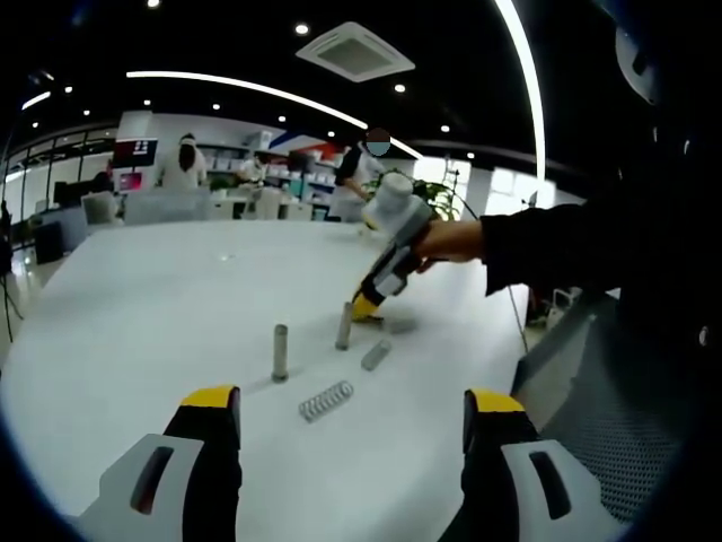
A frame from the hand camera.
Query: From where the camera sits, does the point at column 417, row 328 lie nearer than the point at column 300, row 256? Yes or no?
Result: Yes.
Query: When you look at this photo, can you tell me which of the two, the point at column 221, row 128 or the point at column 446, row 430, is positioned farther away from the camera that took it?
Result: point at column 221, row 128
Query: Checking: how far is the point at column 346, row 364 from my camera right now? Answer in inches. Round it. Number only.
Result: 10
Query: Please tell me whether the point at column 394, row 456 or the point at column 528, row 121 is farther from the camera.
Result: point at column 528, row 121
